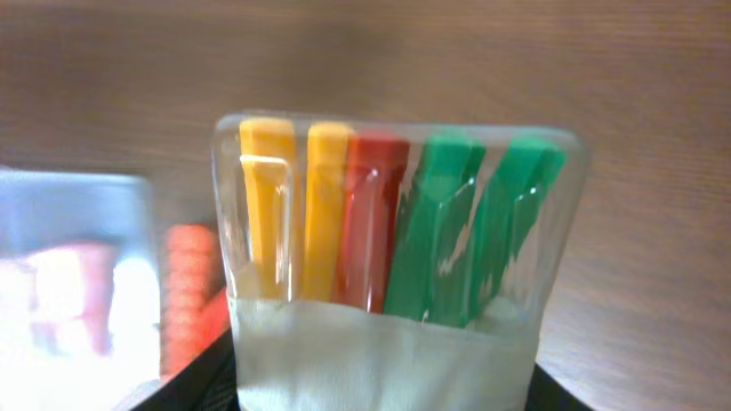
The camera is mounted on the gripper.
measured depth of point (208, 170) (inches) = 9.9
estimated depth of point (596, 381) (inches) = 8.3
viewer distance to point (450, 19) (inches) = 8.1
